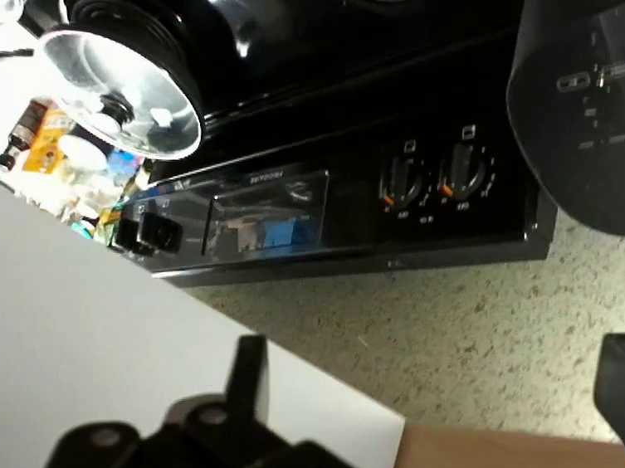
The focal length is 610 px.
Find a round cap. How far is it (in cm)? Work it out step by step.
Location: (121, 94)
Opposite edges: (45, 71), (200, 115)
Size in the image = sqrt((200 - 45)^2 + (115 - 71)^2) = 161 px
Physical size: about 24.3 cm
Depth = focal length * physical size / size in the image = 610 * 24.3 / 161 = 92.1 cm
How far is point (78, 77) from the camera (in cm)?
90.9
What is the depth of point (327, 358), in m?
0.853
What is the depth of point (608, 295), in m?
0.641
